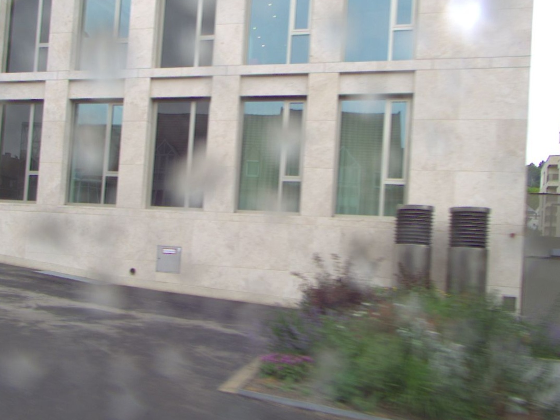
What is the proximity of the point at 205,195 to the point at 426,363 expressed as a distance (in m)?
10.6

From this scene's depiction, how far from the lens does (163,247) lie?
573 inches

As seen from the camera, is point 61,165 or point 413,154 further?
point 61,165

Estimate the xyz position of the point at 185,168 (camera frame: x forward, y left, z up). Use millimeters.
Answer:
(15123, 2790, 1148)

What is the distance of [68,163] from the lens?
15807mm

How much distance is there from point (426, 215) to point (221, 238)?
5.44m

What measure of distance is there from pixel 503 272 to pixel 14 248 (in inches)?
549

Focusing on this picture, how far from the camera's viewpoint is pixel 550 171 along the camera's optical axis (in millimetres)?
82349

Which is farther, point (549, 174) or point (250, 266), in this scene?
point (549, 174)

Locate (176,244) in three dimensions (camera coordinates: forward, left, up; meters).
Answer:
(14.55, 2.97, -0.96)

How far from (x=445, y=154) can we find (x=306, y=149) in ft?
11.6

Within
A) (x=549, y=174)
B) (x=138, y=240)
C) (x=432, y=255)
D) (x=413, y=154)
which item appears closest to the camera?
(x=432, y=255)

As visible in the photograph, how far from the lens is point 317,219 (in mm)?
13948

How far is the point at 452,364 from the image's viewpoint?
16.1 feet

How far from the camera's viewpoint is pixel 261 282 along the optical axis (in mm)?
14002

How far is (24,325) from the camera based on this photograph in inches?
591

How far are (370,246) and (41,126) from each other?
1091 cm

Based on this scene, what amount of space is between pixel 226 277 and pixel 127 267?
305 centimetres

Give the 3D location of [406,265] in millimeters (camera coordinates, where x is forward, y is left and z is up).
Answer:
(12231, -2905, -1268)

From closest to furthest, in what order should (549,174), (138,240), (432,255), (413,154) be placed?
(432,255) < (413,154) < (138,240) < (549,174)

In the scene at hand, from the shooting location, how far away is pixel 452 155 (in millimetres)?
13559

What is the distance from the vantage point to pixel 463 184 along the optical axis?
529 inches
